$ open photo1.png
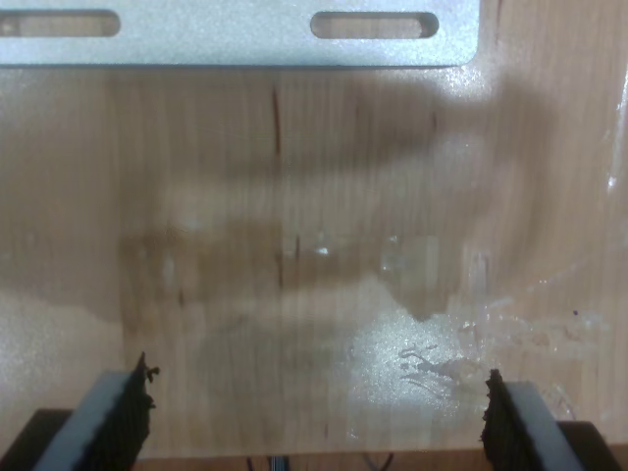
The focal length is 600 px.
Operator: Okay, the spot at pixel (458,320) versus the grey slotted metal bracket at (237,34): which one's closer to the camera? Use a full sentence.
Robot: The spot at pixel (458,320) and the grey slotted metal bracket at (237,34) differ in depth, and the closer of them is the grey slotted metal bracket at (237,34).
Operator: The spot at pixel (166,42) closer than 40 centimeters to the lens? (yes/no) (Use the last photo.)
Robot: Yes
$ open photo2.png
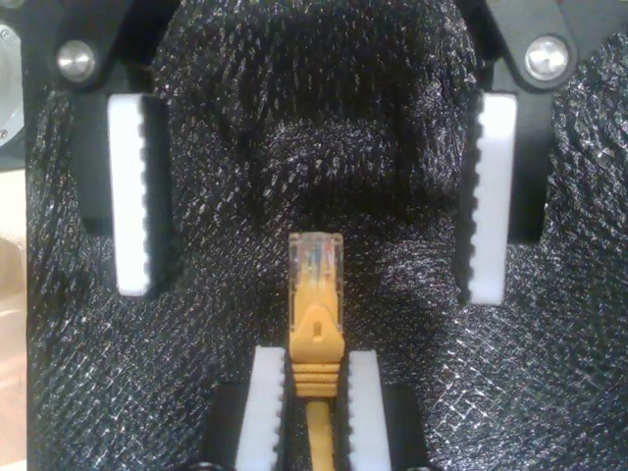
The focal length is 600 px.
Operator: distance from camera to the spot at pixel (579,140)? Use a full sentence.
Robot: The photo places the spot at pixel (579,140) at a depth of 40.4 centimeters.
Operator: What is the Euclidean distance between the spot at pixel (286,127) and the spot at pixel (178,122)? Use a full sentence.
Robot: The estimated distance from the spot at pixel (178,122) to the spot at pixel (286,127) is 8.0 centimeters.
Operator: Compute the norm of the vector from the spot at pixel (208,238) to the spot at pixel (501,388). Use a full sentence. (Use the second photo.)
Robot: Measured in 3D, the distance from the spot at pixel (208,238) to the spot at pixel (501,388) is 21.9 centimeters.
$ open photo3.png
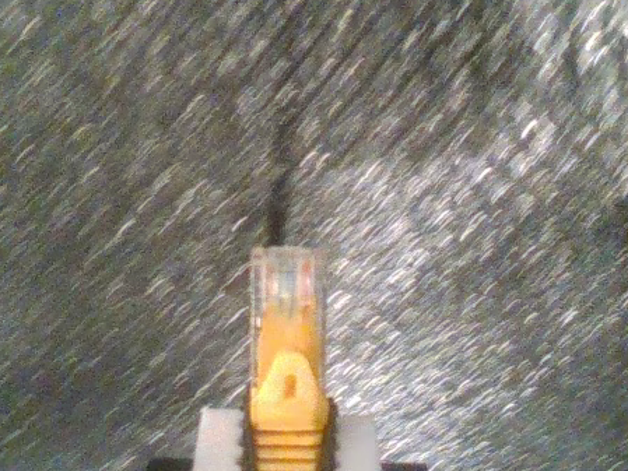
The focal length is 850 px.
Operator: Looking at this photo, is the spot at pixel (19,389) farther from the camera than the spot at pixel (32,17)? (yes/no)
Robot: Yes
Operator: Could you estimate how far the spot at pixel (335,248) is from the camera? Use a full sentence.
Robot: From the look of it, the spot at pixel (335,248) is 27.4 centimeters from the camera.
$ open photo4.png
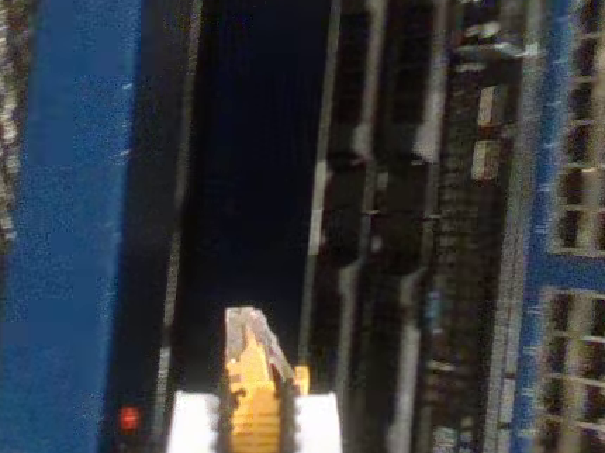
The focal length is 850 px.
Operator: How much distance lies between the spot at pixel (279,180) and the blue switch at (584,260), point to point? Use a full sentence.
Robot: The distance separating the spot at pixel (279,180) and the blue switch at (584,260) is roughly 13.4 centimeters.
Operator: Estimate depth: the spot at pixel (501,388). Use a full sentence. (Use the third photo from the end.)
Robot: The spot at pixel (501,388) has a depth from the camera of 38.4 centimeters.
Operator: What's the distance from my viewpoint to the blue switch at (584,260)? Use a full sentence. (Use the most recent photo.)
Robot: The blue switch at (584,260) lies at roughly 28.7 centimeters from the camera.
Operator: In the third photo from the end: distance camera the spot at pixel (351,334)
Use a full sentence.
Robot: The spot at pixel (351,334) is at a depth of 39.9 centimeters.
